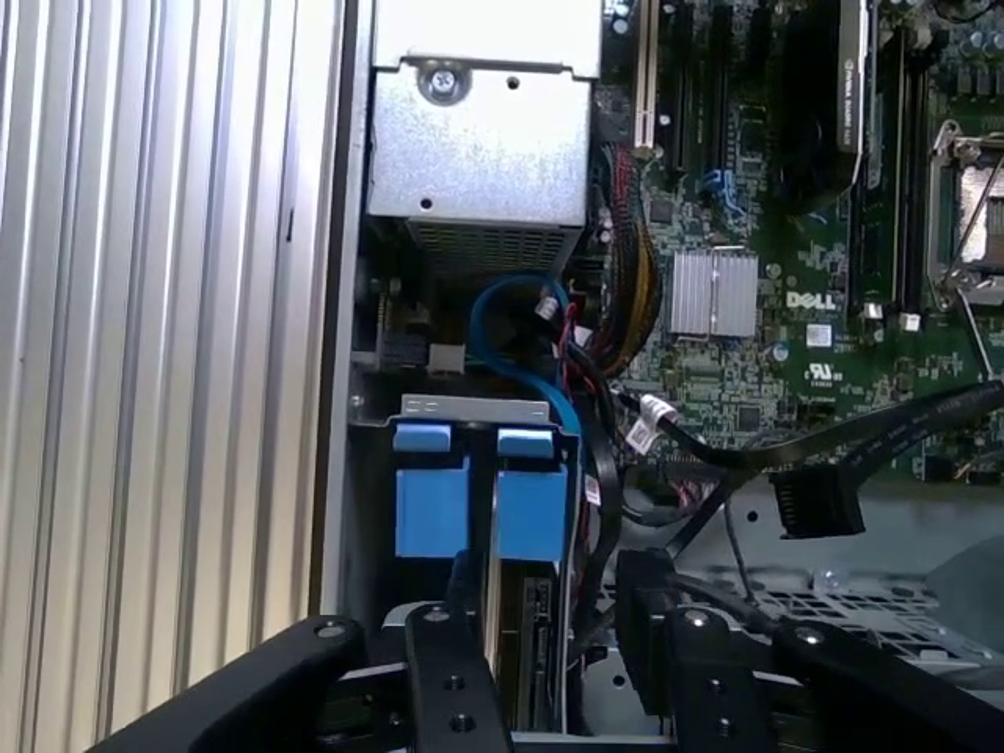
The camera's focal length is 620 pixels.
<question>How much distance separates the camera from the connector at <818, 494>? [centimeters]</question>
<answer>12.3 centimeters.</answer>
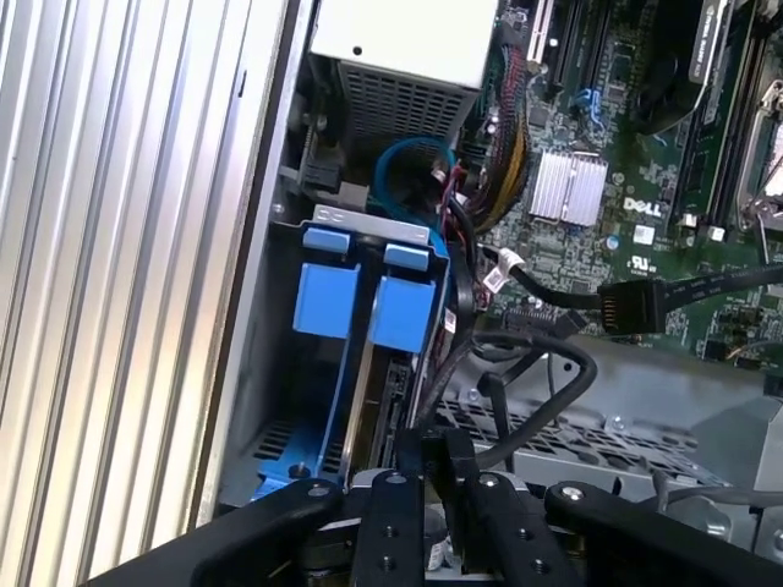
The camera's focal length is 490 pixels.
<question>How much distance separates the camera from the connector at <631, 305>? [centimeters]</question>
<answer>12.1 centimeters.</answer>
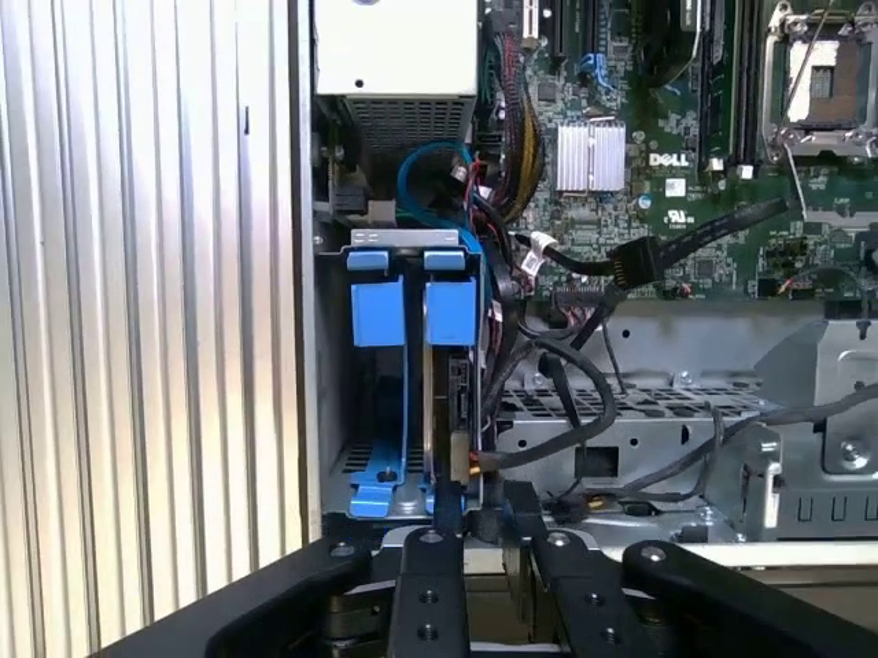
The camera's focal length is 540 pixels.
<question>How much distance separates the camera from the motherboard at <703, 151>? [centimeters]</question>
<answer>34.8 centimeters.</answer>
